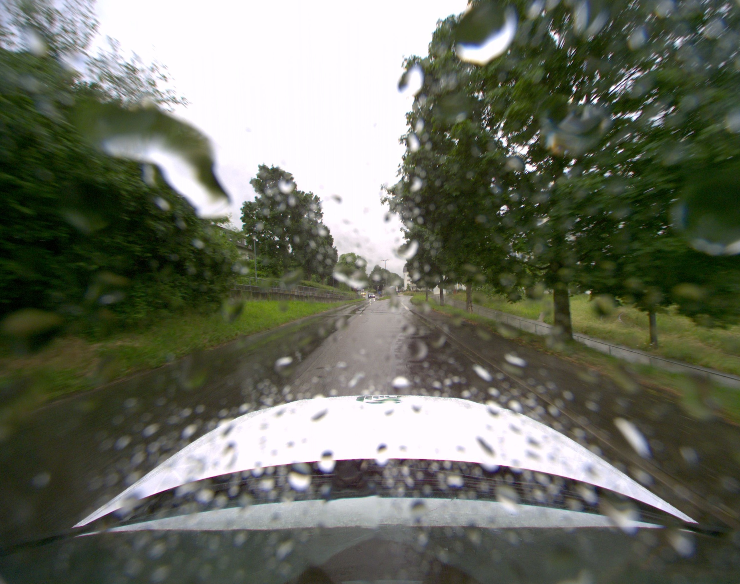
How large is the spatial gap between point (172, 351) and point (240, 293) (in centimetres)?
950

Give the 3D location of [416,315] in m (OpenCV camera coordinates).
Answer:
(2.50, 1.51, 16.69)

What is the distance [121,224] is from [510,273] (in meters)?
13.9

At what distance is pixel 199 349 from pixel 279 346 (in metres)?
2.09

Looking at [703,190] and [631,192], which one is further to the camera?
[631,192]

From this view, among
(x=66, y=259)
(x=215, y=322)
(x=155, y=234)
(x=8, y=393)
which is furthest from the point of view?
(x=215, y=322)

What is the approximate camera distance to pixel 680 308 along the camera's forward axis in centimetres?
457

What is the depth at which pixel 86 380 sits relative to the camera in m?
4.74

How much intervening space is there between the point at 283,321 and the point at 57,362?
9.28 m

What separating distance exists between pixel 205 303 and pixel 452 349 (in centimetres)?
858

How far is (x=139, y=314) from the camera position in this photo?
684 cm

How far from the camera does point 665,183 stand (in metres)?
4.12

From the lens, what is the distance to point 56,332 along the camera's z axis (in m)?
5.50

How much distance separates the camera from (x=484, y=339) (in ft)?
25.8

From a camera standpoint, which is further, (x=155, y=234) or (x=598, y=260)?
(x=155, y=234)

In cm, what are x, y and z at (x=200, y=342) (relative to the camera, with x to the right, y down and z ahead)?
(-477, 140, 756)

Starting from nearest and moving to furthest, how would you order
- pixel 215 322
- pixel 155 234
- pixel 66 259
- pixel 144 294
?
pixel 66 259 < pixel 144 294 < pixel 155 234 < pixel 215 322

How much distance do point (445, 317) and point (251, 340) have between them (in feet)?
28.4

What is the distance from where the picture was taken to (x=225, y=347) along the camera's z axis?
344 inches

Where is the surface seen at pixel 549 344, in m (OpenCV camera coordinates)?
(4.13, 1.26, 6.57)

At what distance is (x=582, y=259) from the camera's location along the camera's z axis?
24.6ft

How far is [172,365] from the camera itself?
6.48 m

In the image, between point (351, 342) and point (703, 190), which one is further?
point (351, 342)
